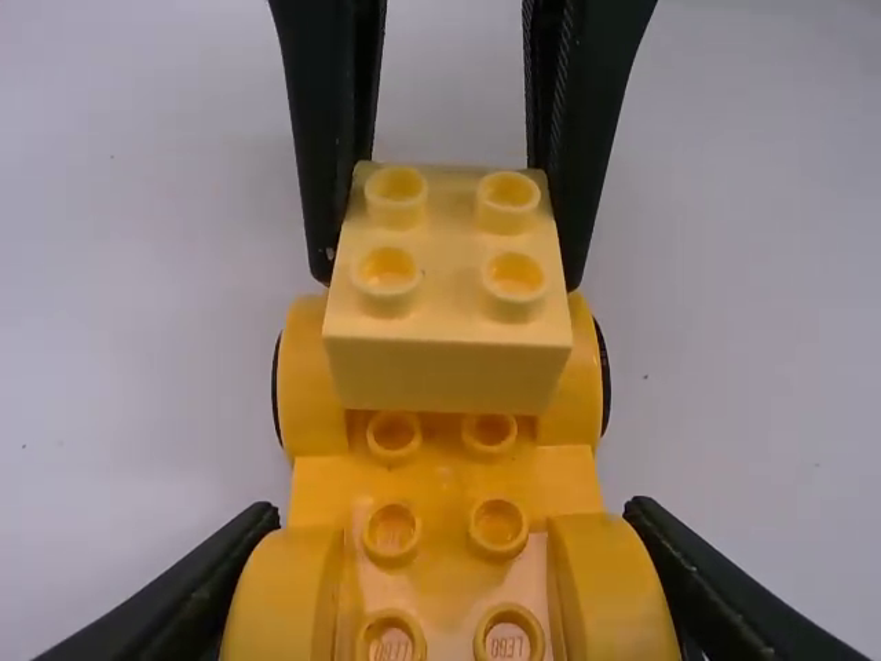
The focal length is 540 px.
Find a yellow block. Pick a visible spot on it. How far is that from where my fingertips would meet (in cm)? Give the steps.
Where the fingertips would meet: pixel (455, 530), depth ≈ 9.5 cm
Yellow block: pixel (448, 316), depth ≈ 7.1 cm
Forward = object depth − fingertip depth = 7.1 − 9.5 = -2.4 cm
Right of the fingertips ≈ -0.1 cm
Down from the fingertips ≈ -3.7 cm
Straight-line distance = √(forward² + right² + down²) = √((-2.4)² + (-0.1)² + (-3.7)²) = 4.4 cm
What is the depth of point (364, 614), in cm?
7.8
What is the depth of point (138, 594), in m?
0.062
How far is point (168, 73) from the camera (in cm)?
21.5
